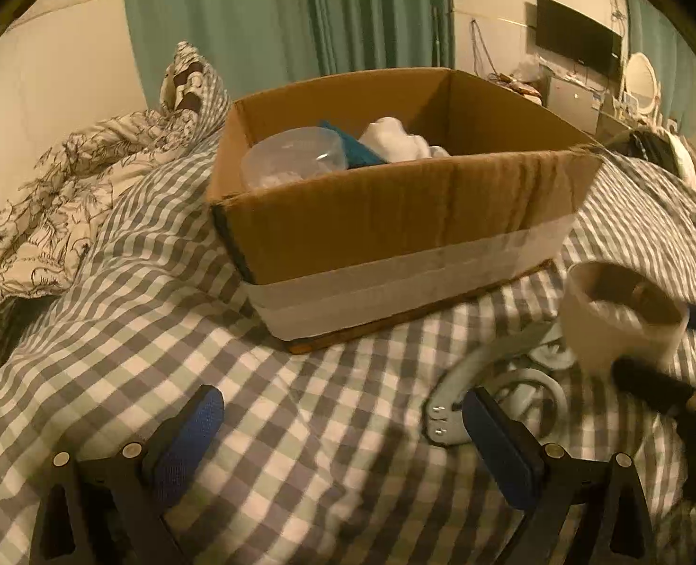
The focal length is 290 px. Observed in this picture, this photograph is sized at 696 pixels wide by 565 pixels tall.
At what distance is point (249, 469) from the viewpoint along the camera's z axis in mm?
86

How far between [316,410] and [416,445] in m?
0.055

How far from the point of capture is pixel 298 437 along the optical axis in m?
0.107

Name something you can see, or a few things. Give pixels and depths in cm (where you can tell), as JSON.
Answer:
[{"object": "grey metal tape dispenser", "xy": [491, 385]}, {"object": "open cardboard box", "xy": [401, 219], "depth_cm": 10.9}, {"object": "clear plastic container", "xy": [292, 158]}, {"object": "checked grey-and-white bed cover", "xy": [165, 323], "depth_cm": 12.1}]

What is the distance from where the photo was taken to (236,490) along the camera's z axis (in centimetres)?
7.8

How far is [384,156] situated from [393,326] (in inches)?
4.66

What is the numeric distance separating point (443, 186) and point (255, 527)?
0.144 metres

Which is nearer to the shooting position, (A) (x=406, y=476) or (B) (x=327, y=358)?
(A) (x=406, y=476)

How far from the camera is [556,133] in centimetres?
14.5

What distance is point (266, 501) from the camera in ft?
0.265

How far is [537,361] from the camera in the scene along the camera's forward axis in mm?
140

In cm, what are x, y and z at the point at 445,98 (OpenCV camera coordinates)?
(10.2, -19.4, 24.9)

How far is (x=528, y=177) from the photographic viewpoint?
0.108 m

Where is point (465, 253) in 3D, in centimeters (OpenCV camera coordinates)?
(5.8, -1.5, 13.6)

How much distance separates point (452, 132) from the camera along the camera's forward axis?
0.273 meters

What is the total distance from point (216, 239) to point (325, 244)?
0.140 m

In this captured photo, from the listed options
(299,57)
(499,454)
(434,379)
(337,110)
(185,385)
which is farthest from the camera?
(299,57)

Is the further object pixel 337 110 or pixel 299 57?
pixel 299 57
